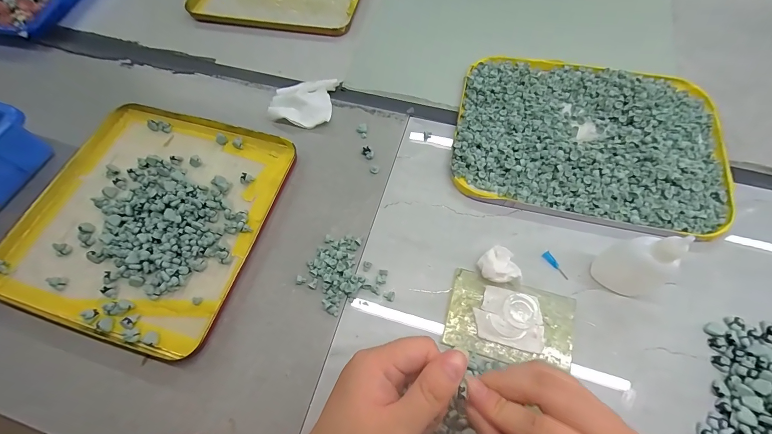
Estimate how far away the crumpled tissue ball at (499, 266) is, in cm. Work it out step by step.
Opposite edges: (476, 266), (518, 266)
True size ≈ 3.8 cm
Size in pixels = 518 − 476 = 42 px
Focal length ≈ 330 px
Distance = focal length × true size / size in pixels = 330 × 3.8 / 42 = 29.9 cm
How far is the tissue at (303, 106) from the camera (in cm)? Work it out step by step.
Opposite edges: (267, 108), (331, 108)
True size ≈ 7.8 cm
Size in pixels = 331 − 267 = 64 px
Distance = focal length × true size / size in pixels = 330 × 7.8 / 64 = 40.2 cm
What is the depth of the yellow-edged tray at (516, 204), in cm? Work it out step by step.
Opposite edges: (457, 122), (729, 161)
True size ≈ 30.1 cm
Size in pixels = √((729 − 457)² + (161 − 122)²) = 275 px
Distance = focal length × true size / size in pixels = 330 × 30.1 / 275 = 36.1 cm
